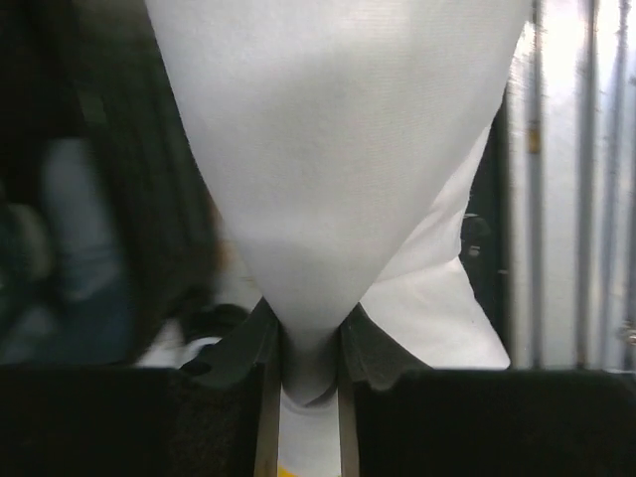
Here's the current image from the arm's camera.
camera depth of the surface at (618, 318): 0.267 m
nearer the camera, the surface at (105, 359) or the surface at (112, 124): the surface at (112, 124)
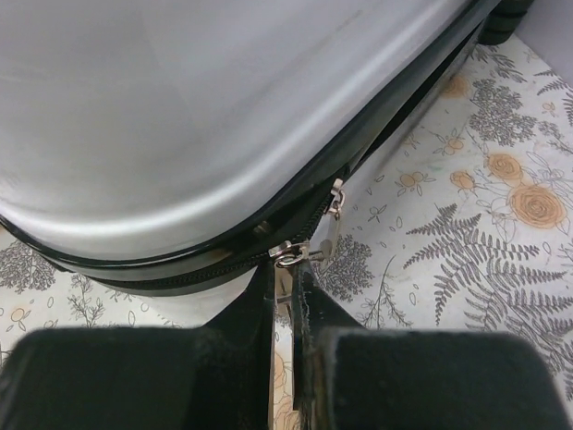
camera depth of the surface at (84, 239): 0.113 m
